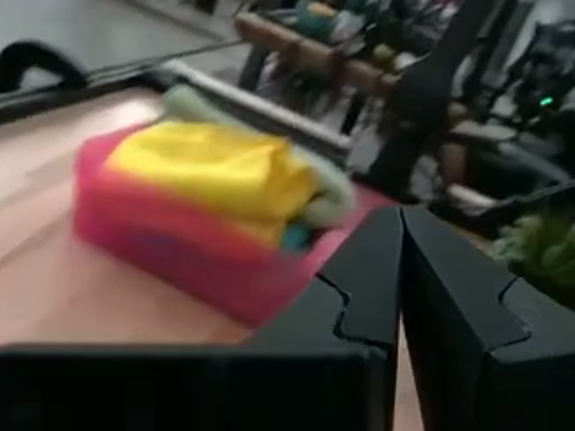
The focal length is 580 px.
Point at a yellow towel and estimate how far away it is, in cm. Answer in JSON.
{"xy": [229, 166], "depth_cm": 41.1}
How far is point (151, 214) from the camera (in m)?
0.40
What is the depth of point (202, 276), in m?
0.40
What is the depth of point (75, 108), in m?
0.62
